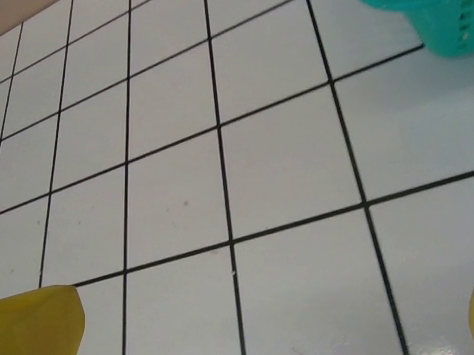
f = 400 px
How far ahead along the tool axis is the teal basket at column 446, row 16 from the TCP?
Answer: 14.9 centimeters
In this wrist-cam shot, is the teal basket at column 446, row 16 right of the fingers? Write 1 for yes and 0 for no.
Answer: 1
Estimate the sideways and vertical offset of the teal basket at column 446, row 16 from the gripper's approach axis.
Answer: right: 9.2 centimeters and up: 4.7 centimeters
